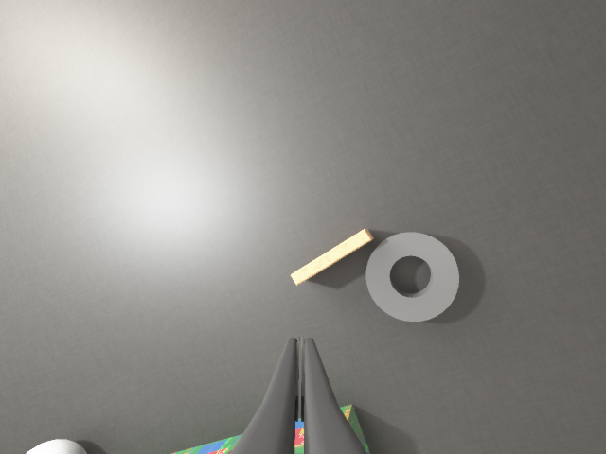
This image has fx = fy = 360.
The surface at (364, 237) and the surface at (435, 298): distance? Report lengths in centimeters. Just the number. 7.0
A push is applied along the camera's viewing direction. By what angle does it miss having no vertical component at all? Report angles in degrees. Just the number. 76
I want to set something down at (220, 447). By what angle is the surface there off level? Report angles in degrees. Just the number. 90
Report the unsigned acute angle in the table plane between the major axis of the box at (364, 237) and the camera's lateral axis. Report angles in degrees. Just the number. 32
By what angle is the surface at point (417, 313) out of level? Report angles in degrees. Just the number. 0
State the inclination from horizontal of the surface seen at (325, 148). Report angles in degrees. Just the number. 0
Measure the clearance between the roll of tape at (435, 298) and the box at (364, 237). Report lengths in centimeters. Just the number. 0.6
